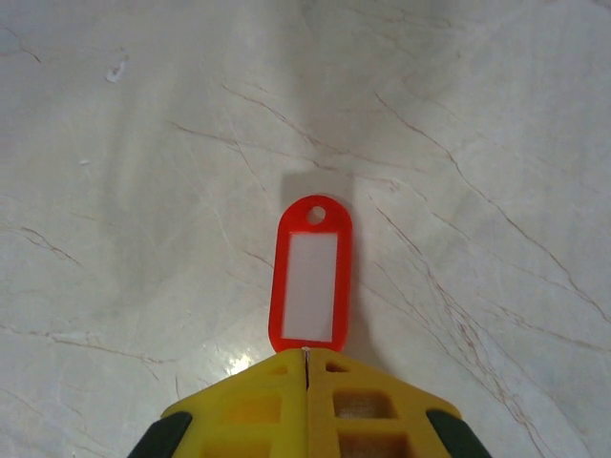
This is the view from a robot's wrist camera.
**Question:** What's the camera's distance to the key near (310,277)? No need to be exact.
**Answer:** The key near (310,277) sits about 110 mm away.

**Question:** What's the range from the camera to pixel (467,210)? No need to be exact.
**Answer:** Depth: 101 mm.

**Question:** Depth-wise, which is further back, pixel (41,288) or pixel (577,91)?
**Answer:** I'd go with pixel (41,288).

